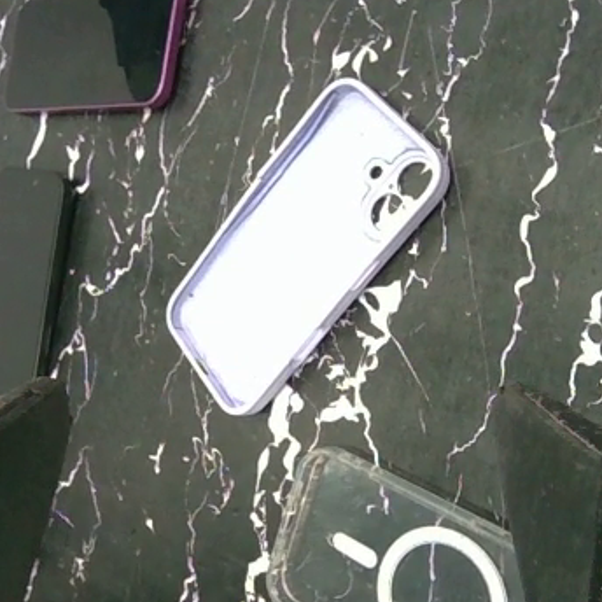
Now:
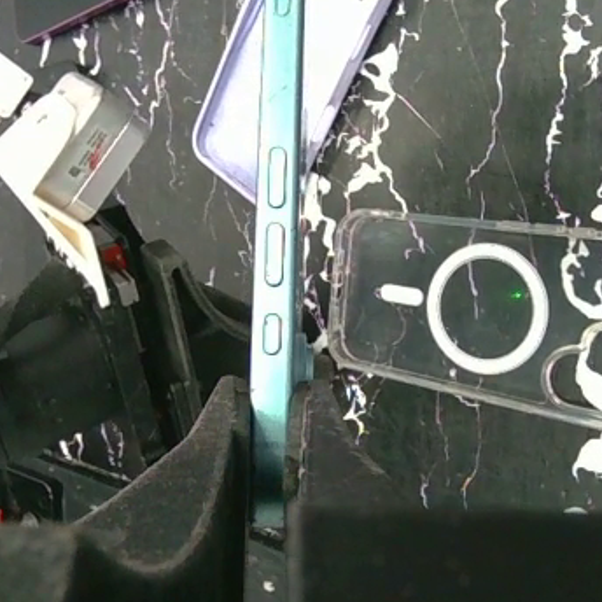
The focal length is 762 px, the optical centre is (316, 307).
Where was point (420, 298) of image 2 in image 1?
[374, 561]
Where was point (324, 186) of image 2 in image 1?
[296, 403]
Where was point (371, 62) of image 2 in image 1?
[372, 292]
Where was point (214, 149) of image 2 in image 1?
[187, 323]
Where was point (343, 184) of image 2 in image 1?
[317, 409]
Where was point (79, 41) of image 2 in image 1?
[72, 152]
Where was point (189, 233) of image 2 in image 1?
[145, 398]
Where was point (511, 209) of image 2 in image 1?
[489, 504]
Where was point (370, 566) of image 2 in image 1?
on the gripper
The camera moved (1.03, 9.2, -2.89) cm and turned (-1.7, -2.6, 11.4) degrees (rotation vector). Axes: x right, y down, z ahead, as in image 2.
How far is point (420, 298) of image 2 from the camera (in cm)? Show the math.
Match in image 1: (374, 561)
Lens distortion: small
Without the rotation = (374, 561) rotated by (1.7, 2.6, -11.4) degrees = (455, 518)
Shift in y = 518 − 298 = 220 px
Pixels from centre = 518 − 307 = 211 px
Depth = (focal length × move down − pixels from centre × move ahead) / shift = (762 × 9.2 − 211 × (-2.89)) / 220 = (7010.4 − (-609.79)) / 220 = 7620.19 / 220 = 34.6 cm
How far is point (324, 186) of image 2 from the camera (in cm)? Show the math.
Match in image 1: (296, 403)
Lens distortion: small
Without the rotation = (296, 403) rotated by (1.7, 2.6, -11.4) degrees = (347, 379)
Shift in y = 379 − 186 = 193 px
Pixels from centre = 379 − 307 = 72 px
Depth = (focal length × move down − pixels from centre × move ahead) / shift = (762 × 9.2 − 72 × (-2.89)) / 193 = (7010.4 − (-208.08)) / 193 = 7218.48 / 193 = 37.4 cm
